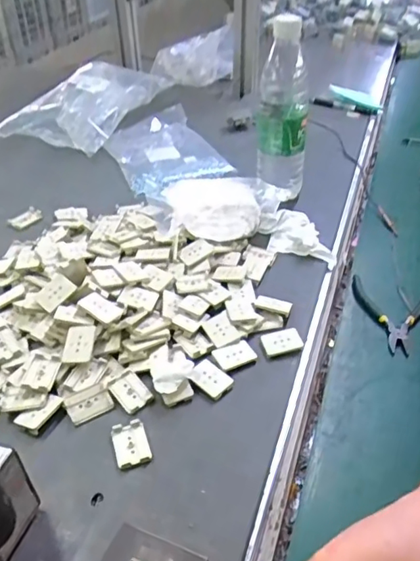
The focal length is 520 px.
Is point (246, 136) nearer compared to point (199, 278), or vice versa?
point (199, 278)

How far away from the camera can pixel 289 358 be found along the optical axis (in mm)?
505

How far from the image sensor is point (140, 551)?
1.142ft

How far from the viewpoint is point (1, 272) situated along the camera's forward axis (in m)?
0.592

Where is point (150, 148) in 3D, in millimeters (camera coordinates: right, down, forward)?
(-91, -205, 822)

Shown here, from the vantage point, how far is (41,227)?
2.205ft

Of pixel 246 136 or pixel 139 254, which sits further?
pixel 246 136

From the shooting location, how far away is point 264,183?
687 mm

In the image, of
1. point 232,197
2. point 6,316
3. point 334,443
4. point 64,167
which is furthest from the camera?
point 64,167

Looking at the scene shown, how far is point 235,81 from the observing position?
0.973 meters

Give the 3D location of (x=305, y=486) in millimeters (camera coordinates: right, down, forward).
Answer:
(84, 179, 451)

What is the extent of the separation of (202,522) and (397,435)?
20.9 cm

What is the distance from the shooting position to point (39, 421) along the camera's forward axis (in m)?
0.447

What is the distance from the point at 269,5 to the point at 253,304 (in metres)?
1.001

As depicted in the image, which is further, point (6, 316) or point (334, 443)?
point (6, 316)

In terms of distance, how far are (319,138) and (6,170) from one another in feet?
1.638

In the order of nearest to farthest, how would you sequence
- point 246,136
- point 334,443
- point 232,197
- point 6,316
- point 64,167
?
point 334,443, point 6,316, point 232,197, point 64,167, point 246,136

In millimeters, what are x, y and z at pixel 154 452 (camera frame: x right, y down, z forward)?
(-45, 140, 428)

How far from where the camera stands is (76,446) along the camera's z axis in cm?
43.5

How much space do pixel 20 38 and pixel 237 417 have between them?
7.420 feet

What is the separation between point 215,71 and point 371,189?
0.421 metres

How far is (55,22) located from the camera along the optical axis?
92.86 inches

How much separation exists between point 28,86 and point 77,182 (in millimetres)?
512
